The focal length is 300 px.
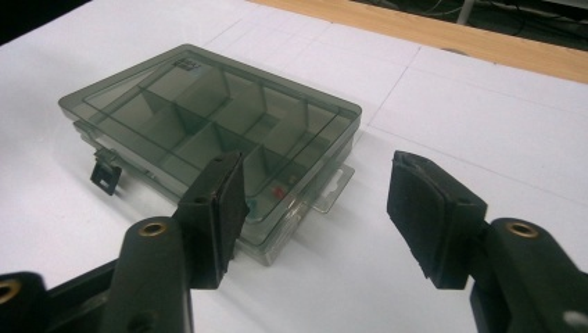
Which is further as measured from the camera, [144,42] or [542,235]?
[144,42]

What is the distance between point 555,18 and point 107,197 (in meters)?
1.736

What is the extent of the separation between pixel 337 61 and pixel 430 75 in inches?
4.02

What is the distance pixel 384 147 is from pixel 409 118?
4.6cm

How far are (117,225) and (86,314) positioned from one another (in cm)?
20.4

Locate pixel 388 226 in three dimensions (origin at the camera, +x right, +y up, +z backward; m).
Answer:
(0.071, -0.045, -0.222)

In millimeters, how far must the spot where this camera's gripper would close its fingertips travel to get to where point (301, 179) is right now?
79

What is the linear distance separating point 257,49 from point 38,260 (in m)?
0.302

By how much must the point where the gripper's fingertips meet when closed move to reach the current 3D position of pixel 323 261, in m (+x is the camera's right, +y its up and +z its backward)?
(0.012, -0.060, -0.098)

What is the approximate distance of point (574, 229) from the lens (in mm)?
212

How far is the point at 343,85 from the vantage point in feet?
1.056

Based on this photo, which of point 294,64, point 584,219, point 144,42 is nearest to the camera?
point 584,219

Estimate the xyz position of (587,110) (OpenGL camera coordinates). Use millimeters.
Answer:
(272, 52, -277)

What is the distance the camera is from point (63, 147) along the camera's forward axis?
295mm

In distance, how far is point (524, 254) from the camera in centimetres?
6.0

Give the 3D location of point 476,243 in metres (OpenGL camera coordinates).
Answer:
(0.045, -0.019, -0.073)

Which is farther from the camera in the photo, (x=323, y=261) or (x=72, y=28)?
(x=72, y=28)

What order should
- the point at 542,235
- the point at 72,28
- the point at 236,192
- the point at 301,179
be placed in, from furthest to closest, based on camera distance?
the point at 72,28 → the point at 301,179 → the point at 236,192 → the point at 542,235

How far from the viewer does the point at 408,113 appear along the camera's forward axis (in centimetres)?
29.0

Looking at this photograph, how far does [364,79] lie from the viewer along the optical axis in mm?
324

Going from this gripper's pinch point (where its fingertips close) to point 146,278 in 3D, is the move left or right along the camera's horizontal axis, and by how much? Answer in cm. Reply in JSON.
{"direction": "left", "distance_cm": 3.6}

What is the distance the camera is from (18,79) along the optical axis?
1.215ft

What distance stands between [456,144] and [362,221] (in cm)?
11.6

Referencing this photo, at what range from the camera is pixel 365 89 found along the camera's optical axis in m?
0.315

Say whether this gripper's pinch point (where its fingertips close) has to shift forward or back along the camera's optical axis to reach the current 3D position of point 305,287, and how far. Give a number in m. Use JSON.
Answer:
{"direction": "forward", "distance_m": 0.088}

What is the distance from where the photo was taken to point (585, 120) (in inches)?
10.66

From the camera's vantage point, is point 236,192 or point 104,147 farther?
point 104,147
